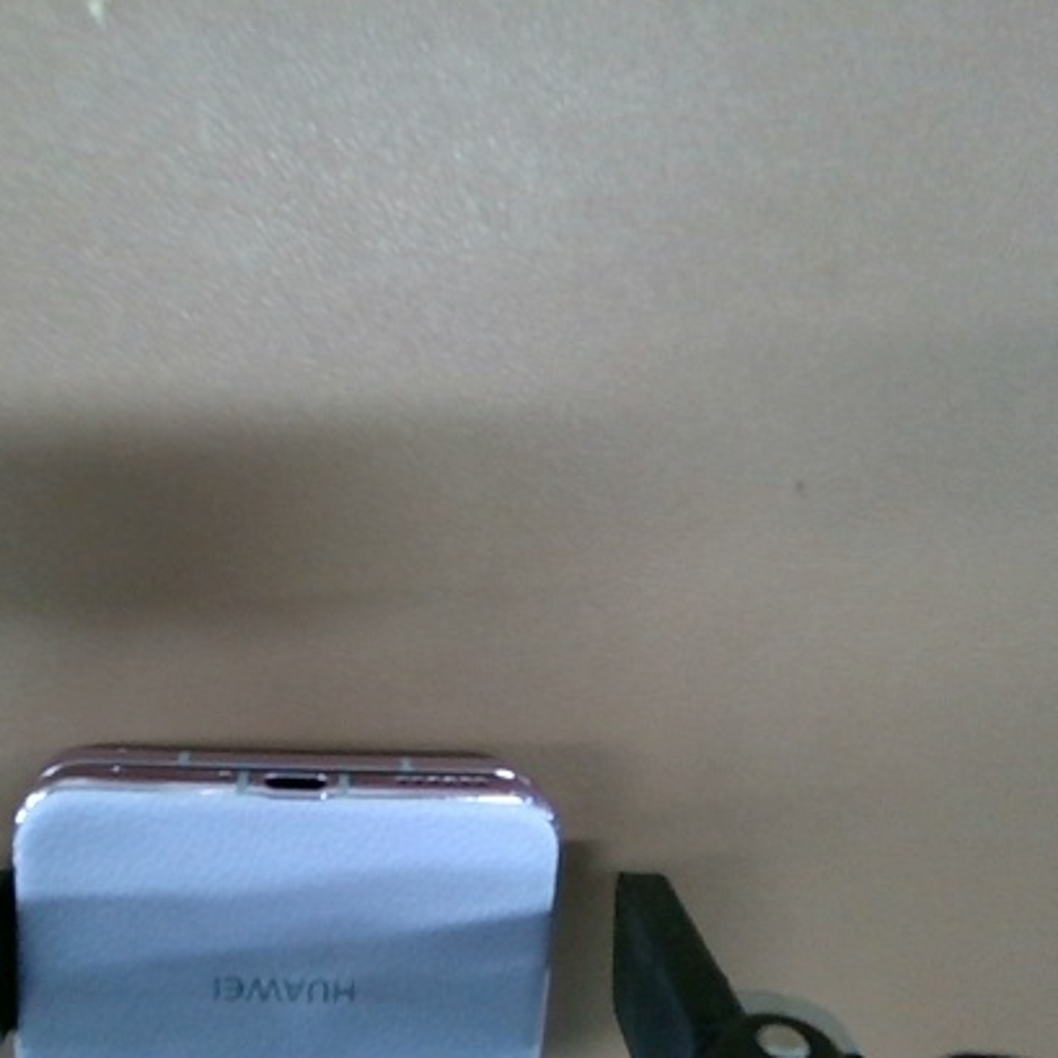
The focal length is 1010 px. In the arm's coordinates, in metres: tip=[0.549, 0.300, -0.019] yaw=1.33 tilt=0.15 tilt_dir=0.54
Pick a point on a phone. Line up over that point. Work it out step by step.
Phone: pixel (267, 940)
Spot straight below the gripper: (320, 897)
Gap right in the image ≈ -0.008 m
Gap up in the image ≈ 0.010 m, ignoring height (the point only appears below the landing spot because of the viewpoint)
Image right, in the arm's axes = (cos(yaw), sin(yaw)) = (cos(1.33), sin(1.33)) = (0.238, 0.971)
Image up, in the arm's axes = (-sin(yaw), cos(yaw)) = (-0.971, 0.238)
Move = gap right × image right + gap up × image up = -0.008 × (0.238, 0.971) + 0.010 × (-0.971, 0.238) = (-0.012, -0.005) m
Goal = tip + move = (0.549, 0.300) + (-0.012, -0.005) = (0.537, 0.295) m
Distance to move = √((-0.012)² + (-0.005)²) = 0.013 m
Lined up to begin with (within 0.02 m)? 0.013 < 0.02, so yes
